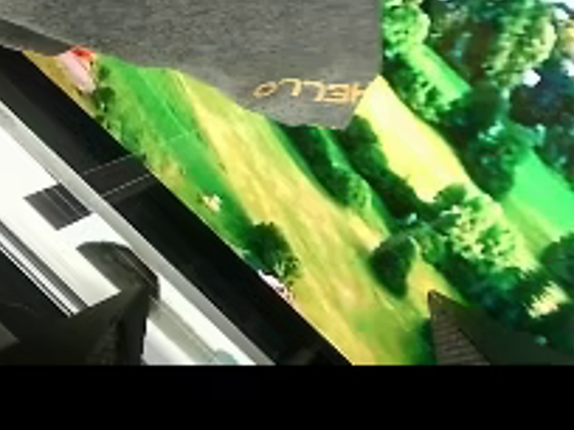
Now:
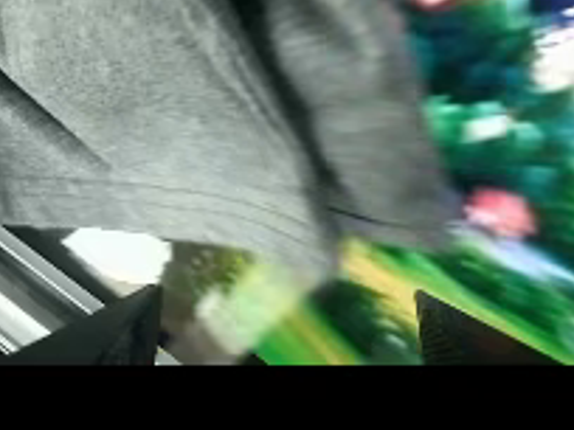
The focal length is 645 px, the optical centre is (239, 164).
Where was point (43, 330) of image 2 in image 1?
[183, 353]
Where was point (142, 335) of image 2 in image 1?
on the gripper
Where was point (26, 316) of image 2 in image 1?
[170, 339]
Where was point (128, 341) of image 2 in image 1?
on the gripper
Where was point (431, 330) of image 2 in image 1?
on the gripper
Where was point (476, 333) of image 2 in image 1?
on the gripper
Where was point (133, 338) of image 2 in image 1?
on the gripper
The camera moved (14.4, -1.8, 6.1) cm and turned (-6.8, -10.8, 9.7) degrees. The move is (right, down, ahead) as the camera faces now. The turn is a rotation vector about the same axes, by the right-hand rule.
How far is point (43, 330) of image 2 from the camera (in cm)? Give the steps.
In image 1: (183, 353)
Lens distortion: small
Corrected for the turn = (183, 353) rotated by (6.8, 10.8, -9.7) degrees = (330, 270)
Disparity in x = 330 - 43 = 287 px
Pixels from centre = 330 - 239 = 91 px
Depth = (focal length * move right - pixels from centre * move ahead) / disparity = (645 * 14.4 - 91 * 6.1) / 287 = (9288 - 555.1) / 287 = 8732.9 / 287 = 30.4 cm
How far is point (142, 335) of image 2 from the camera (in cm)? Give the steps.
In image 1: it moves with the camera, so can't triangulate
Estimated depth ≈ 14.6 cm
